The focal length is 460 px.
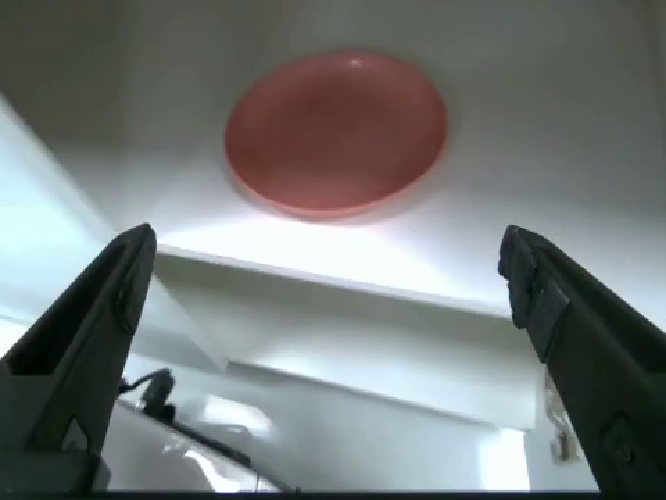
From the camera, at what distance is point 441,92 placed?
347 millimetres

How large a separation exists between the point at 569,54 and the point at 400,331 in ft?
1.06

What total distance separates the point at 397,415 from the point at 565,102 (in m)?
0.44

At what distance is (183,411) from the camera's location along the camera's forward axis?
2.150ft

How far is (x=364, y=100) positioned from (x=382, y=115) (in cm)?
2.2

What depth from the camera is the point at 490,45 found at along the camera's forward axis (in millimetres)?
364

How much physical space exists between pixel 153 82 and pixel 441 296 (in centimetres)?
30.2

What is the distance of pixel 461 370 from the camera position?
520mm

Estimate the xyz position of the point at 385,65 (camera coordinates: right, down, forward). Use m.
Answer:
(0.038, -0.138, 0.346)

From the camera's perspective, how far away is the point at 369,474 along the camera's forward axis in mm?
585

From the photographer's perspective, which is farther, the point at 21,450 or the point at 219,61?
the point at 219,61

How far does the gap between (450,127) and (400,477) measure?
44.9cm

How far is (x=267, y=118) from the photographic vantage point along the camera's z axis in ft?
1.13

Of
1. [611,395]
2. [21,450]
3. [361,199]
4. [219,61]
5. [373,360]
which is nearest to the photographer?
[21,450]

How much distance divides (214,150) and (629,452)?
0.32 metres

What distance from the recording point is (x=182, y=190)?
0.33m

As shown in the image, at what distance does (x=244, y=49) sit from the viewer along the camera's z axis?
0.40 metres

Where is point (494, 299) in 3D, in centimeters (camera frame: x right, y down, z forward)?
(9.3, 2.9, 27.2)

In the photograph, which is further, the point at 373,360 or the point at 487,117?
the point at 373,360

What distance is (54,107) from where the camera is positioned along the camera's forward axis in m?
0.39

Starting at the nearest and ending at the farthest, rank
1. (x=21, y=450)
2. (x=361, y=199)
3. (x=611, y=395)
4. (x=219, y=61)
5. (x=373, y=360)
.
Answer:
(x=21, y=450) < (x=611, y=395) < (x=361, y=199) < (x=219, y=61) < (x=373, y=360)

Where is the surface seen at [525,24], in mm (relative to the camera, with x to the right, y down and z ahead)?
(150, -177, 370)

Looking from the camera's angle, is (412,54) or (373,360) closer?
(412,54)
